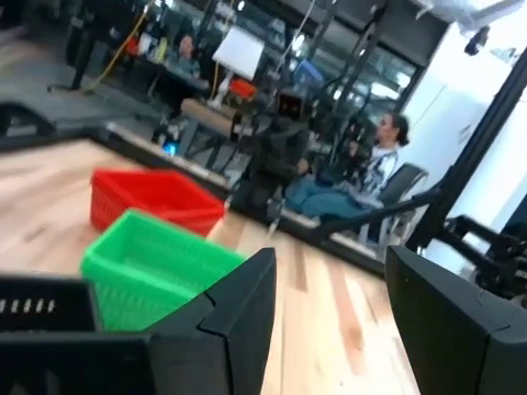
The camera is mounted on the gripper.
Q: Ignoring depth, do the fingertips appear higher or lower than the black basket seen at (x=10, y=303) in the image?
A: The fingertips are higher in the image.
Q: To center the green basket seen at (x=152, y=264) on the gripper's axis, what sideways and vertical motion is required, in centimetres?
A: Move the gripper 17.4 centimetres to the left and 14.7 centimetres down.
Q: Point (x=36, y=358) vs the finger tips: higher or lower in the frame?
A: Point (x=36, y=358) is lower in the frame.
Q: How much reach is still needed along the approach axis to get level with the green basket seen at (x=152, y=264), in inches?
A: 9.9 inches from the fingertips.
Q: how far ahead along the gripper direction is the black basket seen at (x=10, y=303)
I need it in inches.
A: I'd say 4.0 inches.
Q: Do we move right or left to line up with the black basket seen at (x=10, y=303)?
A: Confirmed: left.
